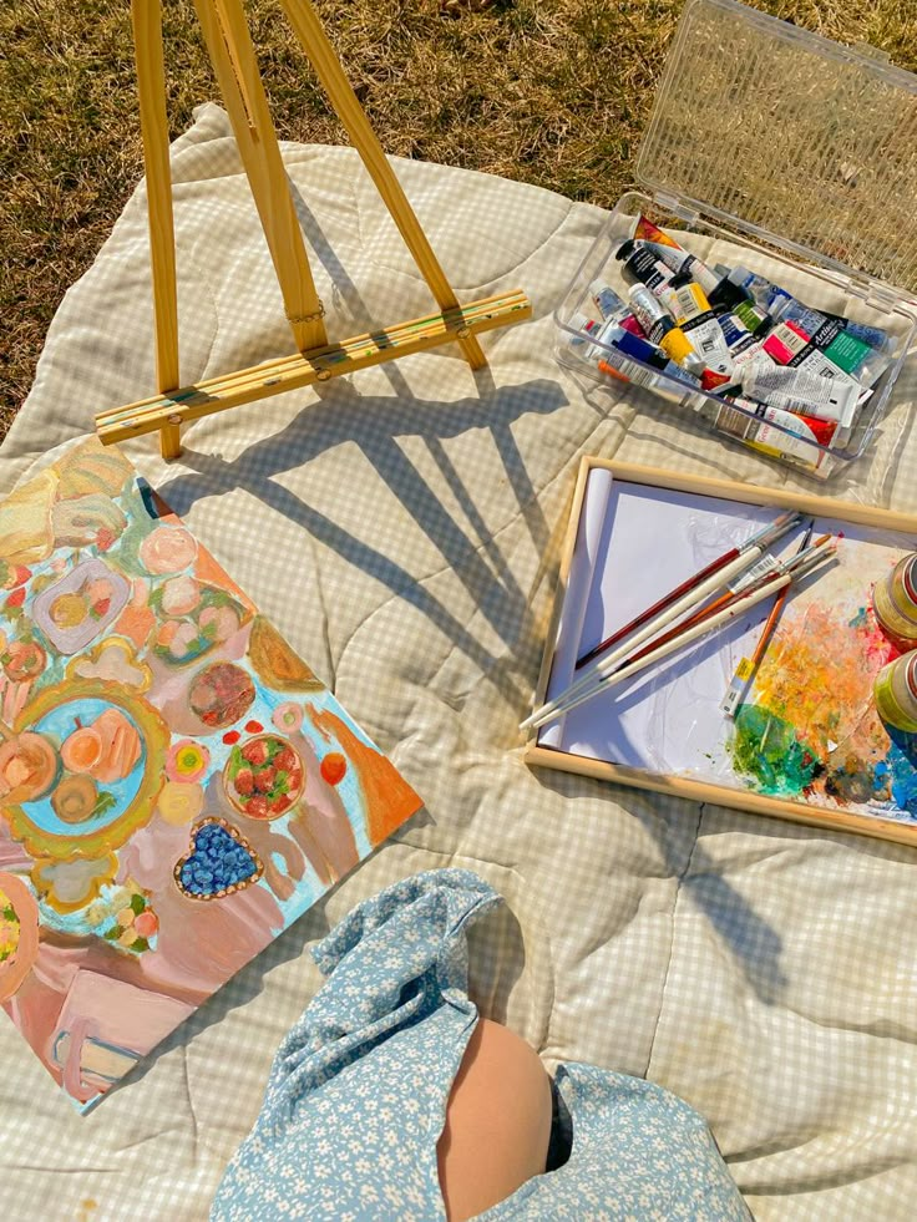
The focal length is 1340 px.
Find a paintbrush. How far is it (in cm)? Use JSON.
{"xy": [689, 633], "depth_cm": 101.8}
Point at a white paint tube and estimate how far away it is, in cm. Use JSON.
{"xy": [773, 435], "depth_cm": 107.9}
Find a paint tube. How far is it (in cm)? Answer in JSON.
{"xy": [802, 312], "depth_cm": 111.0}
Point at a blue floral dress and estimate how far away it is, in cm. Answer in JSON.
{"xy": [405, 1083], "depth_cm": 89.0}
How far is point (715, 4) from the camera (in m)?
1.064
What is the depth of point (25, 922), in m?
1.013
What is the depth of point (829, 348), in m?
1.100
